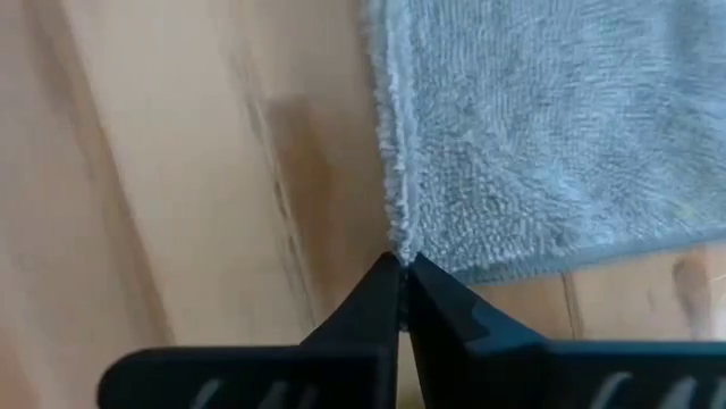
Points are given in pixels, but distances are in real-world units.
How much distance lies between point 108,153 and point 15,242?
0.037 metres

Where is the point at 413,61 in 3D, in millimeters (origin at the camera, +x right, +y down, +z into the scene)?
(13, -40, 103)

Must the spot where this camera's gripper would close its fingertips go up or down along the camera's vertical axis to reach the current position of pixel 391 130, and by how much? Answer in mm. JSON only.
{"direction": "up", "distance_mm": 40}

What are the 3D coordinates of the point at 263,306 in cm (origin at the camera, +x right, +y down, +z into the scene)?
(-3.2, 3.0, 11.2)

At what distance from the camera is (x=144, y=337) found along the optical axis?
0.361 feet

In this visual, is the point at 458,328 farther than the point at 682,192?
No

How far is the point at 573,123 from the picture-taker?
109 mm

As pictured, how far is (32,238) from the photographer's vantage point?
0.102m

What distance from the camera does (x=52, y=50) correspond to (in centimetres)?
9.4

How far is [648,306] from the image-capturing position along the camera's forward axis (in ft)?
0.407

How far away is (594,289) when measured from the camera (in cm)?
12.1

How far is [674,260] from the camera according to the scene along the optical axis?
12.1 cm

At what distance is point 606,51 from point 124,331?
165 millimetres

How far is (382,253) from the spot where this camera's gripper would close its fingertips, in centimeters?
0.8

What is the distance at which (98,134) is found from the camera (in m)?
0.099

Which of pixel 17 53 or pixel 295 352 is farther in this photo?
pixel 17 53

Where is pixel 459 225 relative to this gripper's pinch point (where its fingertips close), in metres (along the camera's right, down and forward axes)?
(0.017, -0.013, 0.001)

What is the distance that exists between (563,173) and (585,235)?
2.1 cm

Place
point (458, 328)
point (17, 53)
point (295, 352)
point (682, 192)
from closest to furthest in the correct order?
point (295, 352) < point (458, 328) < point (17, 53) < point (682, 192)

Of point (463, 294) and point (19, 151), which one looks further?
point (19, 151)

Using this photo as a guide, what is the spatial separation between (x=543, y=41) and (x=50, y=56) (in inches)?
5.27

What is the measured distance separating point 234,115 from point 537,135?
8.8 centimetres

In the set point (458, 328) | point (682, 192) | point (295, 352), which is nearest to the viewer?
point (295, 352)

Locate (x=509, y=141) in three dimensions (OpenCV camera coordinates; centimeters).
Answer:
(4.2, -1.9, 10.9)

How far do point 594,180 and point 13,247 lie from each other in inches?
6.74

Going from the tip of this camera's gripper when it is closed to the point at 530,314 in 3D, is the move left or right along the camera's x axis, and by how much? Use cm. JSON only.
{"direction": "right", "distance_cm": 4.2}

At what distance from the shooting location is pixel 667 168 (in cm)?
11.3
